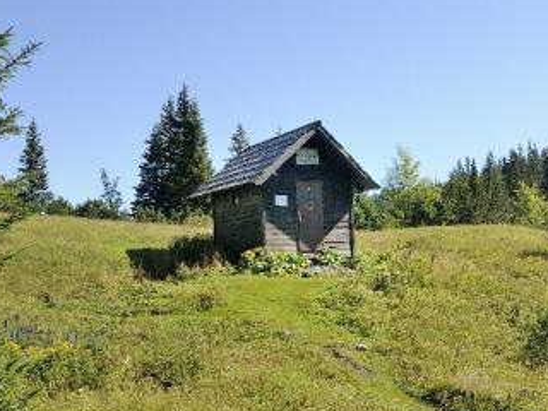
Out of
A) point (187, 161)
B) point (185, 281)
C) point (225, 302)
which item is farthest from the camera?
point (187, 161)

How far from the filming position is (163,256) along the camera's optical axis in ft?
98.5

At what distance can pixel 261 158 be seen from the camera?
29.7 m

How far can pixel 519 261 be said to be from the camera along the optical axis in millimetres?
29202

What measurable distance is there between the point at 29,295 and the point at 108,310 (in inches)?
155

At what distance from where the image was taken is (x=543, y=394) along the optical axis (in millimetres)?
13823

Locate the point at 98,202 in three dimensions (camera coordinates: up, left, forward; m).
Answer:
(0.24, 16.29, 62.59)

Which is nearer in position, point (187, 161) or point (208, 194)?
point (208, 194)

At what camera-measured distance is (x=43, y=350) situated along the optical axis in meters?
14.6

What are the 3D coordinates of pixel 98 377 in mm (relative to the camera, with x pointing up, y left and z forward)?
(-3575, 3600, 13838)

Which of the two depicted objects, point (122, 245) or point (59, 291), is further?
point (122, 245)

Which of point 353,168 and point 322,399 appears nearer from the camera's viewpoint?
point 322,399

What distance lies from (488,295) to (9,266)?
18.4 meters

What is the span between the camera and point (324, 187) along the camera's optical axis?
2862 centimetres

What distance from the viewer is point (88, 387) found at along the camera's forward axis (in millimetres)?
13554

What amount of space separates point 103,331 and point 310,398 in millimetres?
6873

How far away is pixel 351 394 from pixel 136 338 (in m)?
6.09

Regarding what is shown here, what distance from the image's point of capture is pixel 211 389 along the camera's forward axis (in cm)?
1337

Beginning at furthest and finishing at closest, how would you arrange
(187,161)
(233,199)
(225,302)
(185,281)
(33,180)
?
(187,161) > (233,199) > (185,281) > (225,302) > (33,180)

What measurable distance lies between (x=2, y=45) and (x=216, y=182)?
21.6 meters

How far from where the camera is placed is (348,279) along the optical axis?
23.9 m

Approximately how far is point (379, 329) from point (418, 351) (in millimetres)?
2035

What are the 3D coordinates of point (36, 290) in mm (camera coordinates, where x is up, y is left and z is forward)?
(-2991, 8280, 23750)
